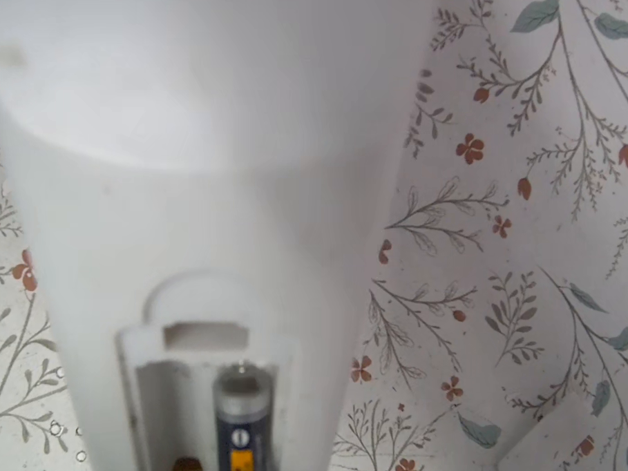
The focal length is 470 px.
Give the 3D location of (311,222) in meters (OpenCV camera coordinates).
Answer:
(-0.001, -0.001, 0.057)

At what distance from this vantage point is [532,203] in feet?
0.978

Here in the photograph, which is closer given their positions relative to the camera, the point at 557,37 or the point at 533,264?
the point at 533,264

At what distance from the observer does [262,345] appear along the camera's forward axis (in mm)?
64

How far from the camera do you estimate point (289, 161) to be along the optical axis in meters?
0.053

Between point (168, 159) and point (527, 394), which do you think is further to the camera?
point (527, 394)

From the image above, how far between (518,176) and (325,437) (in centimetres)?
25.6

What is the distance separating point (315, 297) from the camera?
62 millimetres

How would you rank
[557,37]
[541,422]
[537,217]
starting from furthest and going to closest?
[557,37] → [537,217] → [541,422]

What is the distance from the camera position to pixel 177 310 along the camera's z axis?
0.192 ft

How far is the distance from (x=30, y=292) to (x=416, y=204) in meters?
0.212

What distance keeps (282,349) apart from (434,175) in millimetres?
235

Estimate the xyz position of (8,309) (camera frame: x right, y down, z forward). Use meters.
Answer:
(-0.152, 0.034, 0.209)

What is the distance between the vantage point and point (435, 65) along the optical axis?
0.967 ft

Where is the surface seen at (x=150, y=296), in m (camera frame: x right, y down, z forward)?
(-0.021, 0.007, 0.057)

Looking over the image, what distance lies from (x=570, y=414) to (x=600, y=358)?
0.040 m

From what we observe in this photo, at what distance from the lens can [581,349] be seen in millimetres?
292

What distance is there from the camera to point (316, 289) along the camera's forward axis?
61 mm

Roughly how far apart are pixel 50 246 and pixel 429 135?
258mm

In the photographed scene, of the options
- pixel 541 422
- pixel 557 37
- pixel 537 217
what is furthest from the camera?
pixel 557 37

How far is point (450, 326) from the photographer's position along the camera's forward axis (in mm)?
272

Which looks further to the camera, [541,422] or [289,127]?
[541,422]
